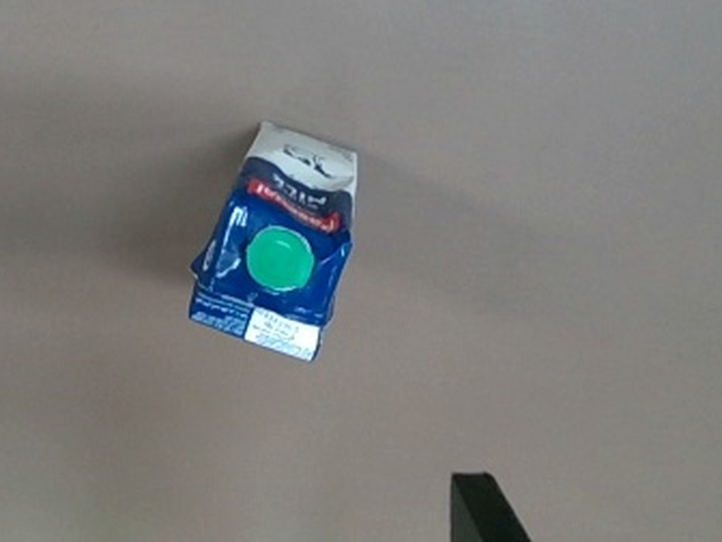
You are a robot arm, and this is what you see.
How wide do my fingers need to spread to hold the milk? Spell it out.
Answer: Three inches
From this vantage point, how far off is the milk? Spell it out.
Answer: Seventeen inches
